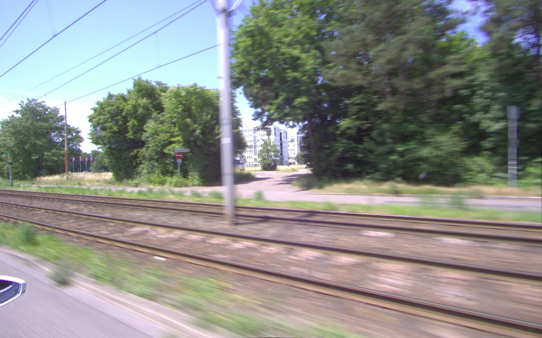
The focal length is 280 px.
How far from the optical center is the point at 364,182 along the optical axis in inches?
701

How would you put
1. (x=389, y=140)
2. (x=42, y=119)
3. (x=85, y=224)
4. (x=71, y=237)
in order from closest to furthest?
(x=71, y=237) → (x=85, y=224) → (x=389, y=140) → (x=42, y=119)

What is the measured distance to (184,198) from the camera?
13.7m

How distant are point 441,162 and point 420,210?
6879 mm

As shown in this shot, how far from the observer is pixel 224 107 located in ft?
23.9

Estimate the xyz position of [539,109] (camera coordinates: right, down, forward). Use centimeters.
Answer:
(1178, -274, 1216)

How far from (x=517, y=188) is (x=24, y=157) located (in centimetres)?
5962

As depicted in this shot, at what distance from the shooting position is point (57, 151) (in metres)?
42.4

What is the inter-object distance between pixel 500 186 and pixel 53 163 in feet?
175

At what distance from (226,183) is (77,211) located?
7.65m

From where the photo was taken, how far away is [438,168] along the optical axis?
1462 cm

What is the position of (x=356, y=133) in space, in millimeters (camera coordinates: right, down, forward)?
(5875, -2692, 19156)

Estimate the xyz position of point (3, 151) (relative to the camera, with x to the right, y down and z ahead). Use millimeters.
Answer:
(-48666, -3952, 50311)

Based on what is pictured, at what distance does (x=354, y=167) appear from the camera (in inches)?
758

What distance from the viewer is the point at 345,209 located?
943 centimetres

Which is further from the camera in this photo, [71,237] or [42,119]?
[42,119]

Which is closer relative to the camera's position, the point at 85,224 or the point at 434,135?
the point at 85,224

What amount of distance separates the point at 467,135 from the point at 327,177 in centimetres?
914

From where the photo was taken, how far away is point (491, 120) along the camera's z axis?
1517 centimetres

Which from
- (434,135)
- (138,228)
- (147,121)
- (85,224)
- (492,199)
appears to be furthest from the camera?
(147,121)

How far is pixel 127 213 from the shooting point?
1000 centimetres

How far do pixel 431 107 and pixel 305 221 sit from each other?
1242 cm

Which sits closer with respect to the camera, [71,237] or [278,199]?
[71,237]
